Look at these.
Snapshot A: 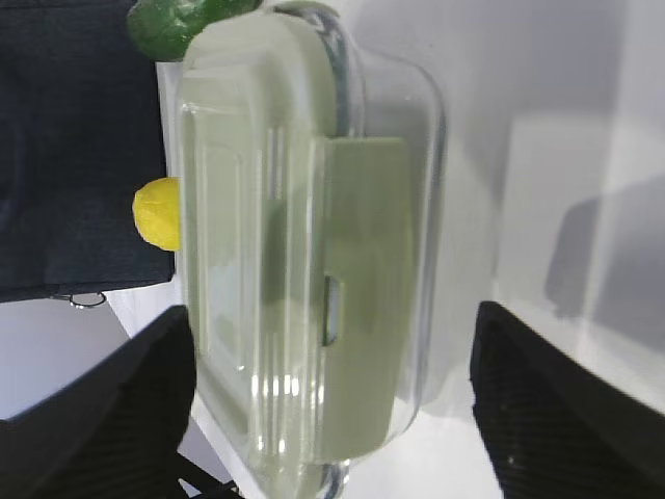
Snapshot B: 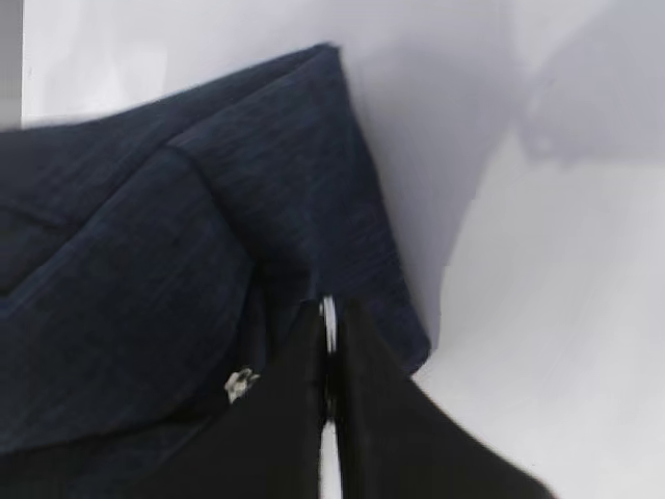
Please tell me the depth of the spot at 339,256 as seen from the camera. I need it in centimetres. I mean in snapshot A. 13 cm
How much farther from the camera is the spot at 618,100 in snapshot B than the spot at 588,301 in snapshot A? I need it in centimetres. 2 cm
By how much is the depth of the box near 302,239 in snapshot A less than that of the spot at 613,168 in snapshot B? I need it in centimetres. 3 cm
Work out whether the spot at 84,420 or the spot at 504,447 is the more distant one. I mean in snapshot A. the spot at 504,447
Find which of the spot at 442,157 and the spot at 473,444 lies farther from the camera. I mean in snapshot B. the spot at 442,157
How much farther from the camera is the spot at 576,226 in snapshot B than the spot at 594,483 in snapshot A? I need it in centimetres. 9 cm
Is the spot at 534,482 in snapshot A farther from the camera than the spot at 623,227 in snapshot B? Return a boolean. false
